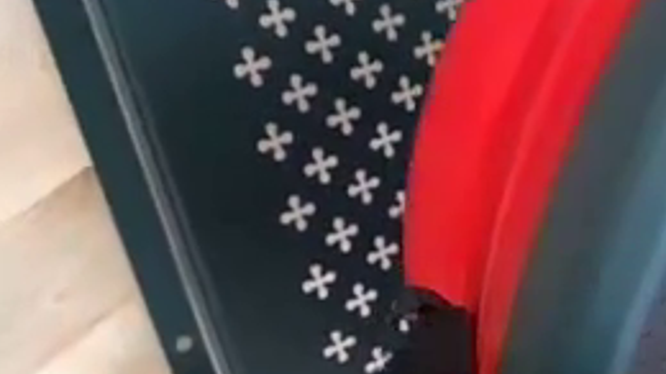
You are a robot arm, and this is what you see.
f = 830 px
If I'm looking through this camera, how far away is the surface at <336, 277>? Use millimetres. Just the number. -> 175
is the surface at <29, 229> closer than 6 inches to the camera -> No
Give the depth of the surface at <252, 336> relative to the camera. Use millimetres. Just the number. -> 170
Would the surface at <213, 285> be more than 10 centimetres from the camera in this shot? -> Yes
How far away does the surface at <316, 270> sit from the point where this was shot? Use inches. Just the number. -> 7
